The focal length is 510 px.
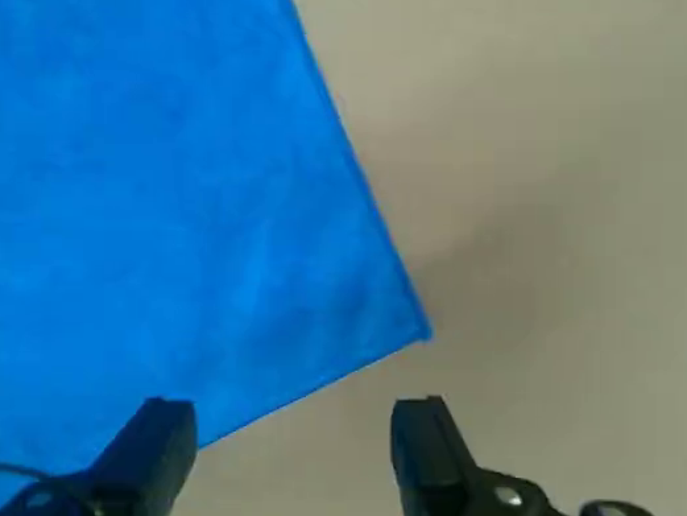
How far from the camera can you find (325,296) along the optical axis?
10.17 inches

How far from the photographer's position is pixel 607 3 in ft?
0.743

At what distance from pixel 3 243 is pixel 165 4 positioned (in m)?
0.137

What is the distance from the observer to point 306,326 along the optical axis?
26.3 centimetres

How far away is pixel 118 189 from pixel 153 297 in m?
0.056

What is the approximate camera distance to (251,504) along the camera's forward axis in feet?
0.967

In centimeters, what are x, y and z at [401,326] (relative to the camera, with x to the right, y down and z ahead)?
(3.0, 3.5, 26.6)

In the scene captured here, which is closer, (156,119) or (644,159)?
(156,119)

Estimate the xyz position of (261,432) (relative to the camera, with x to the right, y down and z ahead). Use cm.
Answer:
(-4.5, 9.6, 28.1)

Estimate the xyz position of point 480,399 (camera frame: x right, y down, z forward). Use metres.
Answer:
(0.075, 0.078, 0.283)

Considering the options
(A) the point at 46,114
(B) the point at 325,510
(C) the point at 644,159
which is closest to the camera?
(A) the point at 46,114

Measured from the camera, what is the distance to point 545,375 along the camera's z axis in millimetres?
281

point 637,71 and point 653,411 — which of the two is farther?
point 653,411

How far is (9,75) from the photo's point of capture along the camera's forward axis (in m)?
0.218

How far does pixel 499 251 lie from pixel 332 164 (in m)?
0.094

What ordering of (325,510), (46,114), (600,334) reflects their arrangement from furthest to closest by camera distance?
1. (325,510)
2. (600,334)
3. (46,114)

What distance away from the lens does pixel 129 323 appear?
256 millimetres

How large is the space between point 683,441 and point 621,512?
265mm

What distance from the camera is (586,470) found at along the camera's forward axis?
0.303 meters

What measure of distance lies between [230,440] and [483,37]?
0.791ft

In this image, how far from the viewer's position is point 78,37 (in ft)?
0.707

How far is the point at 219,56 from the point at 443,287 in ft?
0.503

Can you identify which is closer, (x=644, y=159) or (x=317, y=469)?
(x=644, y=159)
